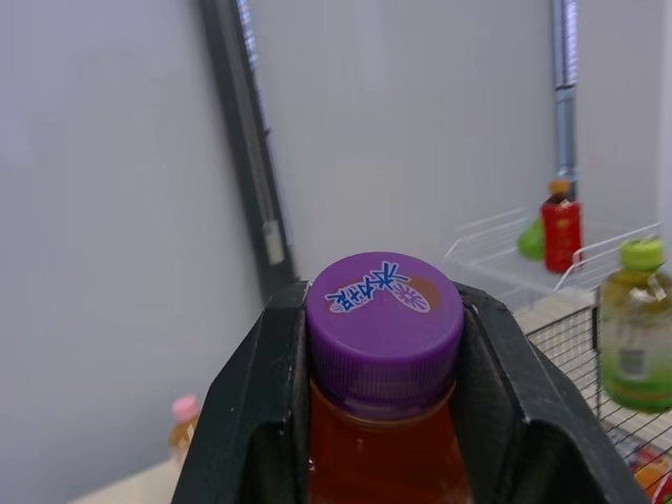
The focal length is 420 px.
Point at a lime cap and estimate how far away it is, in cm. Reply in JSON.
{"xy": [643, 254], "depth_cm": 33.3}
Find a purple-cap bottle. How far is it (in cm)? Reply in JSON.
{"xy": [383, 312], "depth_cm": 7.7}
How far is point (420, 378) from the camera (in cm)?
7.1
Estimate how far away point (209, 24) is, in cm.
65.4
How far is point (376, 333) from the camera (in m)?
0.073
